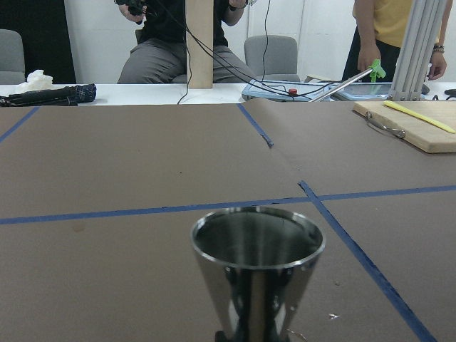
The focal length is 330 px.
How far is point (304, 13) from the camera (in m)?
2.513
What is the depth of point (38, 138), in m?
0.510
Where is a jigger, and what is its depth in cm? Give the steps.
Location: (251, 290)
Edges: (202, 274), (311, 274)
Apparent size = 311 − 202 = 109 px
Actual size ≈ 5.2 cm
Depth = focal length × actual size / apparent size = 330 × 5.2 / 109 = 15.7 cm
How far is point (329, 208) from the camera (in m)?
0.359
